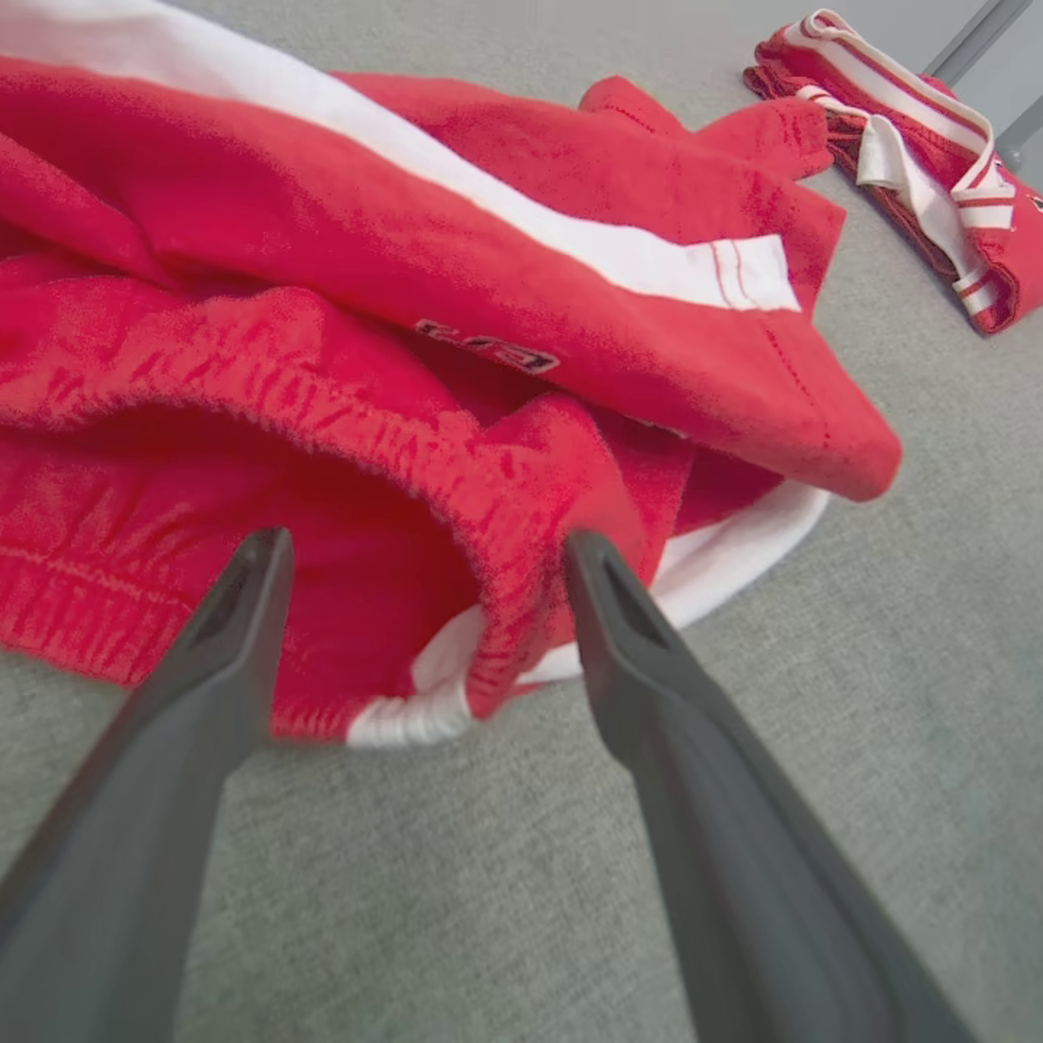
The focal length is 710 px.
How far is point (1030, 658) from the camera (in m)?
0.211
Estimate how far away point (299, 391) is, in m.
0.100
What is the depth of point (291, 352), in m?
0.113
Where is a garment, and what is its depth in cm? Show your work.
Location: (913, 142)
Edge pixels: (883, 211), (982, 117)
Apparent size = √((982 − 883)² + (211 − 117)²) = 137 px
Real size ≈ 5.9 cm
Distance = focal length × real size / apparent size = 710 × 5.9 / 137 = 30.6 cm
